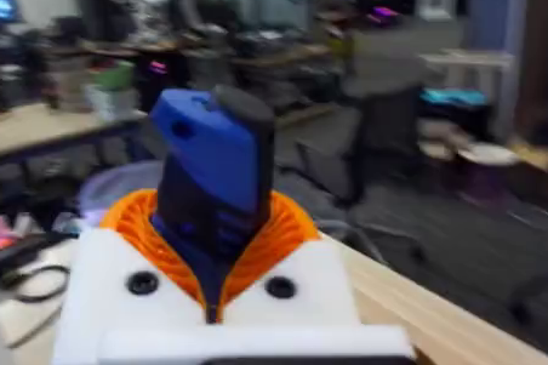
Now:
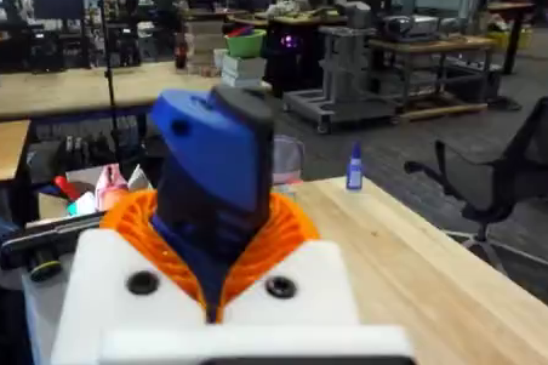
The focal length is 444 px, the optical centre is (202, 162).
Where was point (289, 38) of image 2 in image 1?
[156, 64]
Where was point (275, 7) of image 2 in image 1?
[136, 37]
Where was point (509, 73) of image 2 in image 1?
[350, 74]
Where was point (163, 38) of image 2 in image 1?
[30, 80]
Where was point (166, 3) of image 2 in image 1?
[25, 43]
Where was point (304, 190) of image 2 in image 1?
hidden
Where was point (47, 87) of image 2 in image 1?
out of view
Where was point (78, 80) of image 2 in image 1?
out of view
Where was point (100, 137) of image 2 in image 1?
out of view
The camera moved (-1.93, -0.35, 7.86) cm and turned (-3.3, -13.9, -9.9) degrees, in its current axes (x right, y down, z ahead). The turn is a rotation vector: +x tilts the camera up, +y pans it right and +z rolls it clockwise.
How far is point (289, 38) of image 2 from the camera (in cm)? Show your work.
Match in image 1: (156, 64)
Lens distortion: small
Corrected for the turn = (156, 64) rotated by (3.3, 13.9, 9.9) degrees = (284, 39)
Disparity in x = 284 - 289 = -5 px, too small to triangulate
Estimated depth: about 444.4 cm
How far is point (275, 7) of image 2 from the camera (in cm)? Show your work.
Match in image 1: (136, 37)
Lens distortion: small
Corrected for the turn = (136, 37) rotated by (3.3, 13.9, 9.9) degrees = (269, 9)
Disparity in x = 269 - 275 = -6 px, too small to triangulate
Estimated depth: about 442.3 cm
